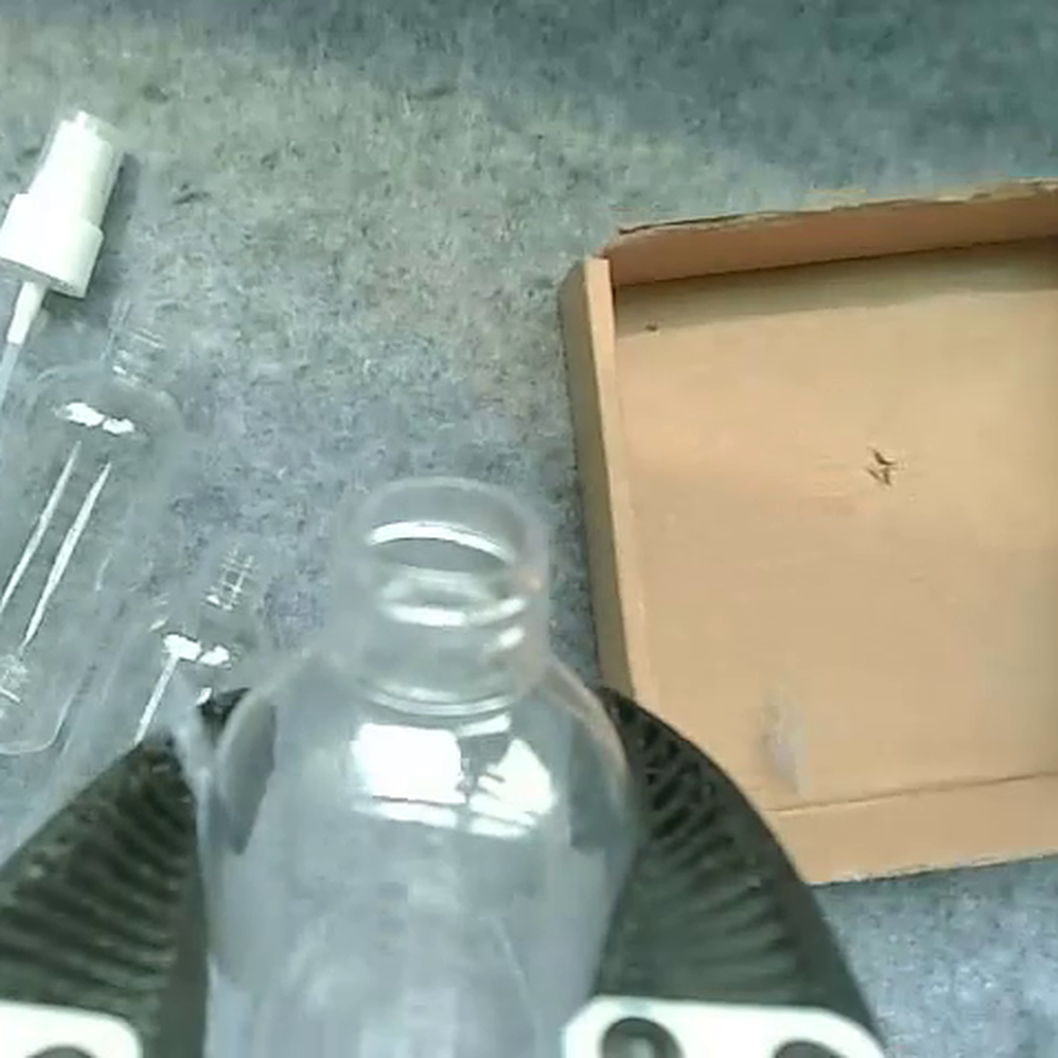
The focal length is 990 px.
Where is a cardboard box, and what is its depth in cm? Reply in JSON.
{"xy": [836, 508], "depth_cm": 26.4}
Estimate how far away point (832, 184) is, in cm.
25.9
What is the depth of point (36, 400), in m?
0.26
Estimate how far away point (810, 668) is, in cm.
26.7
